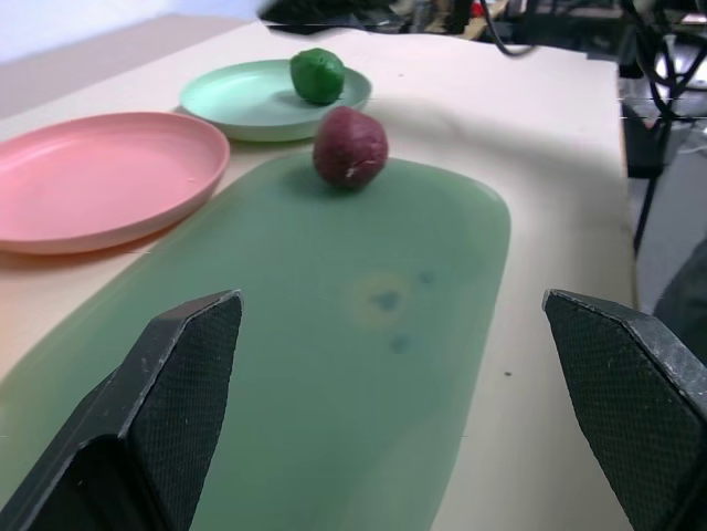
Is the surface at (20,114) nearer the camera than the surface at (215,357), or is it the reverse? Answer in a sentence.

It's the surface at (215,357).

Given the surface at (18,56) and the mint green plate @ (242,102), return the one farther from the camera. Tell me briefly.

The surface at (18,56).

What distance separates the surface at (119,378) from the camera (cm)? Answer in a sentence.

It's about 6.4 cm away.

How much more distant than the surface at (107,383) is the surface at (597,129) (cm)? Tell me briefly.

by 37.0 cm

